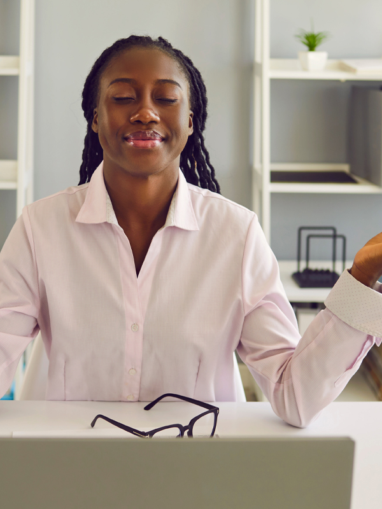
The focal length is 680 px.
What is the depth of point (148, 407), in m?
1.013
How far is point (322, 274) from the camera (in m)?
2.521
